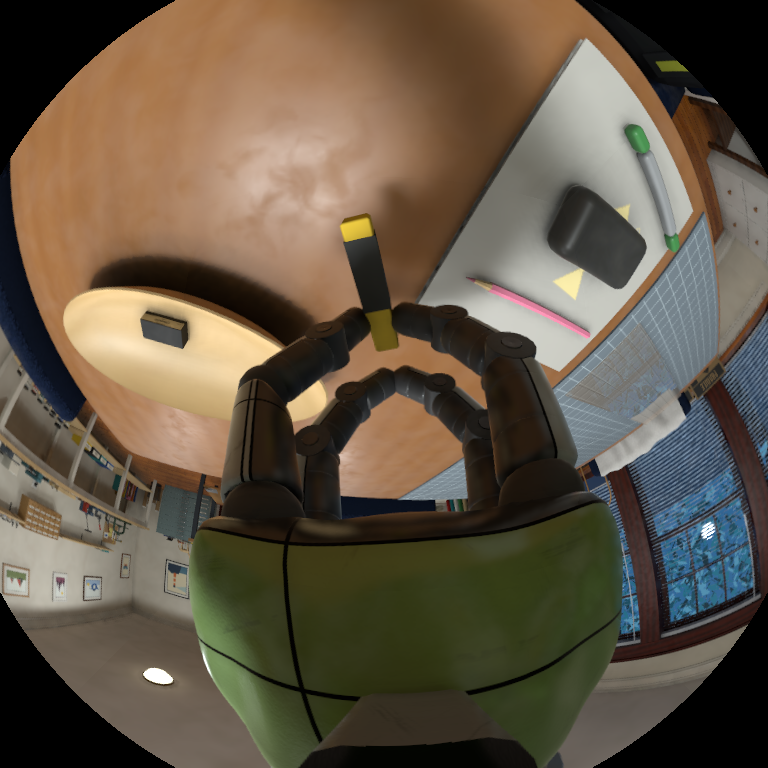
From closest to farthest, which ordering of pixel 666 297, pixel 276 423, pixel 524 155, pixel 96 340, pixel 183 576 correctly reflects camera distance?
pixel 276 423
pixel 524 155
pixel 96 340
pixel 666 297
pixel 183 576

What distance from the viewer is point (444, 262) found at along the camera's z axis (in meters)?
0.173

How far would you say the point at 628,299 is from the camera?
0.191 metres

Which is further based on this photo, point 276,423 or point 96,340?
point 96,340

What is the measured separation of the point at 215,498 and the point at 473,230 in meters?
3.629

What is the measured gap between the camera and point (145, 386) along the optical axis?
0.203 meters

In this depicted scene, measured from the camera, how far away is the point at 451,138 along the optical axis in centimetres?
10.8

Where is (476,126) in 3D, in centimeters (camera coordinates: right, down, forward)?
(5.7, -16.0, 10.0)

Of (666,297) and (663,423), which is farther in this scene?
(663,423)

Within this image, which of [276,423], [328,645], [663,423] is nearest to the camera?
[328,645]

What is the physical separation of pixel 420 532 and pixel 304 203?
183 mm

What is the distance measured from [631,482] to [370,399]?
2.169m

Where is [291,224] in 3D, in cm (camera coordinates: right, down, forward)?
(-6.3, -10.8, 14.9)

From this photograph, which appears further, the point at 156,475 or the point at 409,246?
the point at 156,475

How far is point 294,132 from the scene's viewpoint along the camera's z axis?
3.90 inches

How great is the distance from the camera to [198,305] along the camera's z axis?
14.0cm

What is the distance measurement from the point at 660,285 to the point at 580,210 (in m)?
0.217

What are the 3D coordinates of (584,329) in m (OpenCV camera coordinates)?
(0.216, -0.059, 0.223)

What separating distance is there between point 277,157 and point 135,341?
0.228 meters

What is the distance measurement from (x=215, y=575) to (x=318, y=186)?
0.612 feet

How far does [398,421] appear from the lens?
13.87 inches

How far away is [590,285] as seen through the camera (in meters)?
0.183

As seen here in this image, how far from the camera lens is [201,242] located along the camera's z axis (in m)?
0.144
